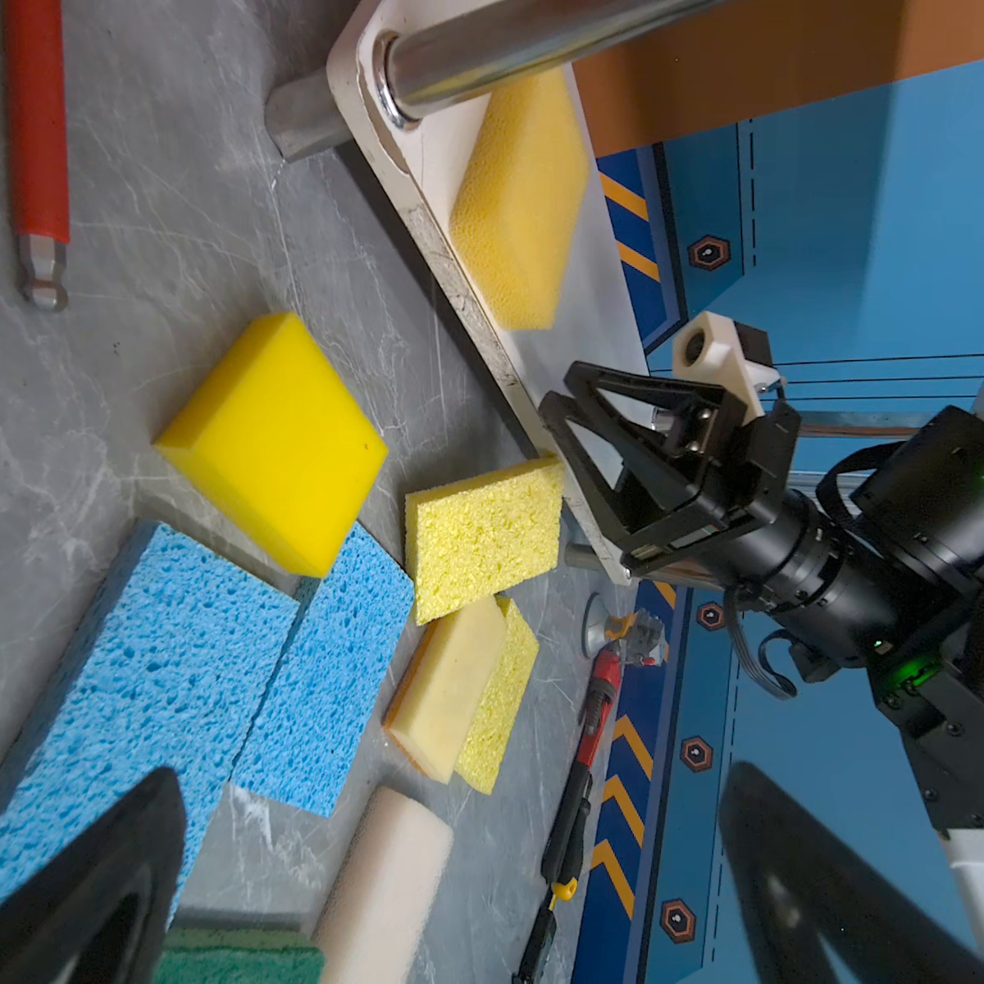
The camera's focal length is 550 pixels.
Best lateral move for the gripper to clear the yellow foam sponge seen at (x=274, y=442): right.
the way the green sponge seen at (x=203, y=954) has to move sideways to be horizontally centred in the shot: right.
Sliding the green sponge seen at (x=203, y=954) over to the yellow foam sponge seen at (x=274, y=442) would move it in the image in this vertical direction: up.
